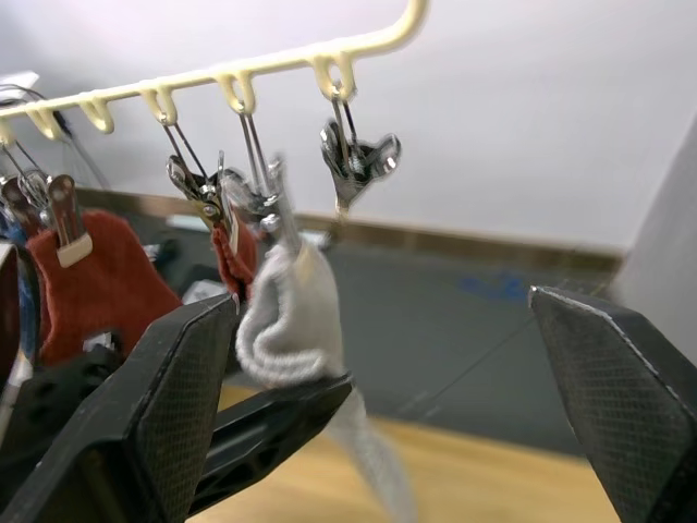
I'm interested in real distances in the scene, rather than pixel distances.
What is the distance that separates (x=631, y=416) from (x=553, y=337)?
26mm

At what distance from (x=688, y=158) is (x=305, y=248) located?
903 millimetres

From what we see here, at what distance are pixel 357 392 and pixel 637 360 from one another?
0.112 metres

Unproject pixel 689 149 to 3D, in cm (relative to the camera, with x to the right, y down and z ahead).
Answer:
(62.0, -19.9, 75.6)

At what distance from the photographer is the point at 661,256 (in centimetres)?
83.7

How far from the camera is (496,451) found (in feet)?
0.962

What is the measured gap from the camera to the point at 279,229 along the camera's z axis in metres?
0.138

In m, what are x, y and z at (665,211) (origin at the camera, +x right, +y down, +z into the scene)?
(0.628, -0.094, 0.824)

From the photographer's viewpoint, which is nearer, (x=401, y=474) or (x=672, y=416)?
(x=672, y=416)

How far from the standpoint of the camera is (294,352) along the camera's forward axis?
0.146 meters

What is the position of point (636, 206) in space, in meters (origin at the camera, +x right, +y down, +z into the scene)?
(0.625, -0.115, 0.906)

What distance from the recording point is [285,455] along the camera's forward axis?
5.46 inches

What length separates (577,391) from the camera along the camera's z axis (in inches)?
3.32

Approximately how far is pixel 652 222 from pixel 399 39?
3.121 feet

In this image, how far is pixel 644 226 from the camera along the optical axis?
2.956ft

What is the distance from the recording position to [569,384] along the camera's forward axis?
0.289ft

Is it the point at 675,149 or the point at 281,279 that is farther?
the point at 675,149

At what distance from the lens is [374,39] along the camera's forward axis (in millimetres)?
140

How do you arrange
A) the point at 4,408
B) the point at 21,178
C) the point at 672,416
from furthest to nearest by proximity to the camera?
the point at 21,178 → the point at 4,408 → the point at 672,416

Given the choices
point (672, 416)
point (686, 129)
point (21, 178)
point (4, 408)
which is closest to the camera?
point (672, 416)
